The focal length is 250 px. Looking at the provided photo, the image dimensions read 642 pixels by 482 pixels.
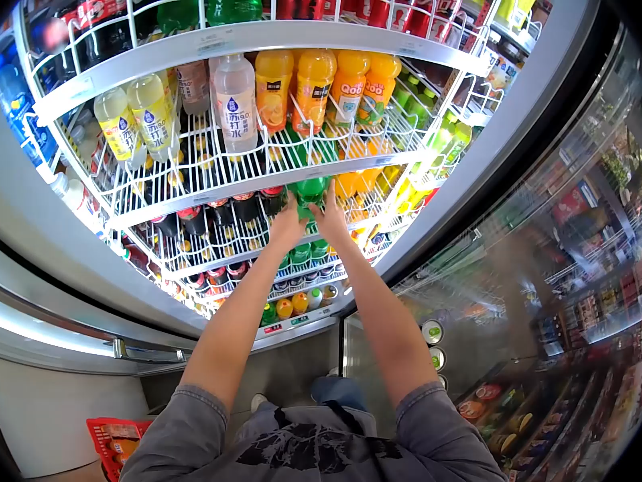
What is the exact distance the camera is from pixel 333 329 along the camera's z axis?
1430 millimetres

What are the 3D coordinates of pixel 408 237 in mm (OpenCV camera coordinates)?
(232, -7, 628)

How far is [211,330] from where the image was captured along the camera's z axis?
1.034ft

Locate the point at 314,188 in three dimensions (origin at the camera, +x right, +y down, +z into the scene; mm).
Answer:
(-15, -114, 532)

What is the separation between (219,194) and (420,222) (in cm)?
46.2

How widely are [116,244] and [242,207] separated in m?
0.33

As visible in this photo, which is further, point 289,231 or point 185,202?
point 289,231

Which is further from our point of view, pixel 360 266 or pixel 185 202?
pixel 360 266

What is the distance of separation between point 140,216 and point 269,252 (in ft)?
0.80

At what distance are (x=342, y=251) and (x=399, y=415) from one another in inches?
12.01

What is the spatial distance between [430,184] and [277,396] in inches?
58.98

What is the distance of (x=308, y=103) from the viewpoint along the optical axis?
1.278 feet

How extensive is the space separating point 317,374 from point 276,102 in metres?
1.48

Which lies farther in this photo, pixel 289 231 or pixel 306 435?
pixel 289 231

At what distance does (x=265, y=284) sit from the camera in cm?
40.2

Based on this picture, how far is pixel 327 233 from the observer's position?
19.86 inches

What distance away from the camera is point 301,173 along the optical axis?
411 millimetres

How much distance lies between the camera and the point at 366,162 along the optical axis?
1.465ft

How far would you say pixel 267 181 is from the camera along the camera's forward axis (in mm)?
401

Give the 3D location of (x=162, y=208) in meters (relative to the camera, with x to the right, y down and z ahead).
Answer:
(-0.256, -0.052, 0.341)

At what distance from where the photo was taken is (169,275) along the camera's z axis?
60.0 cm
